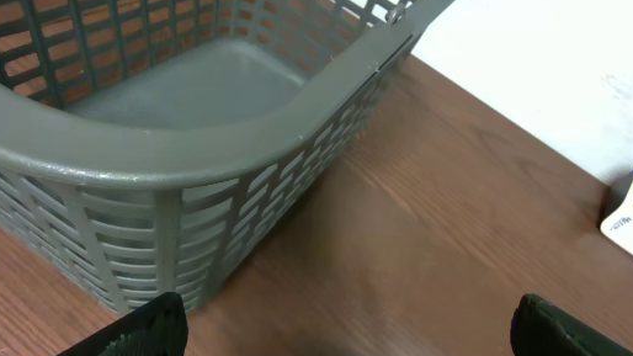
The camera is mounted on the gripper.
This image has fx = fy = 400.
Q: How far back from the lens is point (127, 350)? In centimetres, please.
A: approx. 7.6 centimetres
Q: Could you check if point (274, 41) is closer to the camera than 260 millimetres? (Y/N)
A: N
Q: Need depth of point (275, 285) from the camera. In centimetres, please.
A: approx. 39.2 centimetres
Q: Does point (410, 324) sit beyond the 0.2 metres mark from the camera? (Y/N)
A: Y
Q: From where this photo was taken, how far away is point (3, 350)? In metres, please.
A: approx. 0.308 metres
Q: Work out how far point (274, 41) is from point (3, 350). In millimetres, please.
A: approx. 412 millimetres
